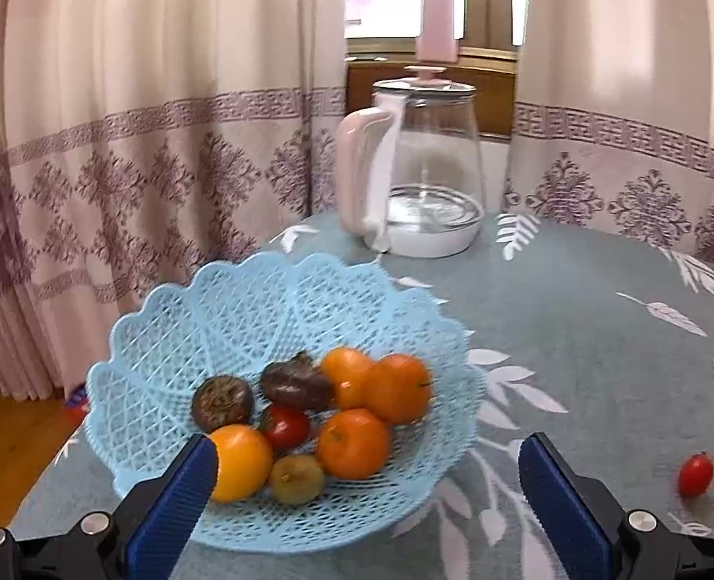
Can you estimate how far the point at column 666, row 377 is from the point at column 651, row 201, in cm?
My estimate is 38.7 cm.
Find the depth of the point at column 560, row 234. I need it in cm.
Estimated at 49.7 cm.
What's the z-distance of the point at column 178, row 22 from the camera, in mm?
The point at column 178, row 22 sits about 538 mm away.
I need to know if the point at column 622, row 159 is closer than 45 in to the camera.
Yes.
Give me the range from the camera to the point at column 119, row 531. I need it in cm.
Maybe 6.2 cm.
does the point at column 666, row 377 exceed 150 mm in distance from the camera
Yes.
